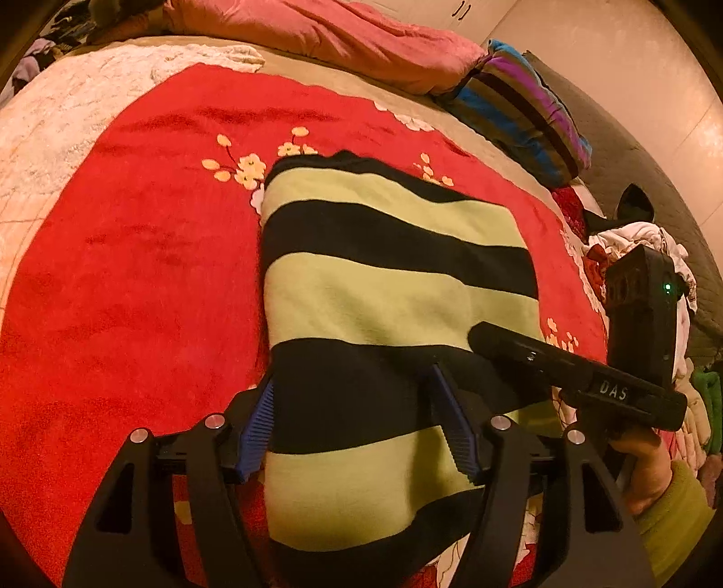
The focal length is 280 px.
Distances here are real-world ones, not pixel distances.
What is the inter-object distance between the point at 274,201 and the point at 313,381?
0.113m

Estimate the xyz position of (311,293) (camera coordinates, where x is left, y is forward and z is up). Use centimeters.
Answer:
(2.2, 12.3, 0.2)

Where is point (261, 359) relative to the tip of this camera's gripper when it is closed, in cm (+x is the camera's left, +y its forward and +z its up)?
(5.3, 1.2, 0.1)

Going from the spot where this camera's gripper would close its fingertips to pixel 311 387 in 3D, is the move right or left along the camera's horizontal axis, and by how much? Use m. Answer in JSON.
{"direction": "left", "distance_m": 0.019}

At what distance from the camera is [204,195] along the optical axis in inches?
6.76

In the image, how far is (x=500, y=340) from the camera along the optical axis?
133 millimetres

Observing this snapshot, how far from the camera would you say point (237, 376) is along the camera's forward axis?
0.430 feet

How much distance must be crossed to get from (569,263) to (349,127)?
512 mm

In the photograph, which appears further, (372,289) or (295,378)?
(372,289)

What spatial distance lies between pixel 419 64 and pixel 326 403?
74.0 centimetres

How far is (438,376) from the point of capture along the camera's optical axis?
0.344 feet

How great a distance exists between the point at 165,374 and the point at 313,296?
8.8cm

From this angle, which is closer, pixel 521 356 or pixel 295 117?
pixel 521 356

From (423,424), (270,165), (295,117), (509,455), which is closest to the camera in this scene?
(509,455)

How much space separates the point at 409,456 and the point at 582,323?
1.496 feet

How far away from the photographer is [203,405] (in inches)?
4.50

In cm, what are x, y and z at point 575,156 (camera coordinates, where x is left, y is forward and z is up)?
(-80.7, 69.4, 52.6)

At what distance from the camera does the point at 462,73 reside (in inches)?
21.49

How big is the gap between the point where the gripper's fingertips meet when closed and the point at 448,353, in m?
0.046

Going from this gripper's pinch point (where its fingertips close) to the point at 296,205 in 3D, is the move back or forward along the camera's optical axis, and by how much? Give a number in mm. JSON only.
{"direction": "forward", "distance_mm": 21}

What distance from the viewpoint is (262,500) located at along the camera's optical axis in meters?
0.103

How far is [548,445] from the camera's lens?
0.205 ft

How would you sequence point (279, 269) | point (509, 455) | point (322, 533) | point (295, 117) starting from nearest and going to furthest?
1. point (509, 455)
2. point (322, 533)
3. point (279, 269)
4. point (295, 117)

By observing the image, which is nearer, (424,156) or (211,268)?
(211,268)

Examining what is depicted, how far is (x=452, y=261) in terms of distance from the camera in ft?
0.525

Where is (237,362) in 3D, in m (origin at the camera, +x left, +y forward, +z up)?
(0.065, 0.135, -0.034)
